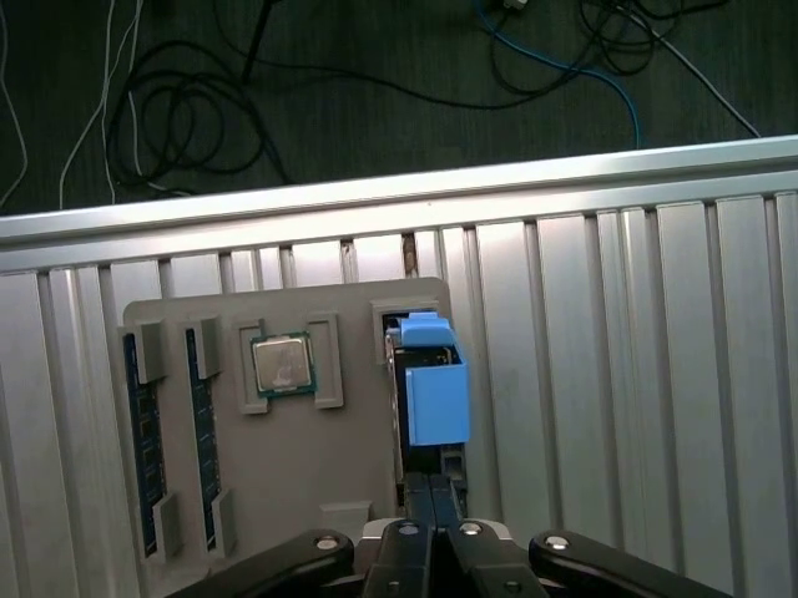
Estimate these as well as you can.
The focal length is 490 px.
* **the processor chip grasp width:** 3.4 cm
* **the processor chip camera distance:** 30.1 cm
